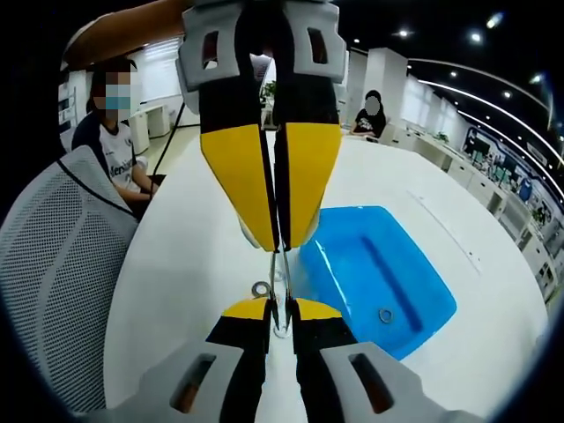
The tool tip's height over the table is 41 mm.
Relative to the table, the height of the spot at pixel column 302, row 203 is 130 mm.
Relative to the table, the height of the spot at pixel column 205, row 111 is 159 mm.
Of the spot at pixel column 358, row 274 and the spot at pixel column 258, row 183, the spot at pixel column 258, row 183 is higher.
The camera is 166 mm above the table.
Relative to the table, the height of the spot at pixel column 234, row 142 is 149 mm.
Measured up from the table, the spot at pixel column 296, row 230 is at 121 mm.
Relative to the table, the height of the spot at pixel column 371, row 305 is 0 mm.
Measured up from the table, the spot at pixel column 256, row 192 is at 134 mm.
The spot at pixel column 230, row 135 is 151 mm above the table.
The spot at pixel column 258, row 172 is 140 mm above the table.
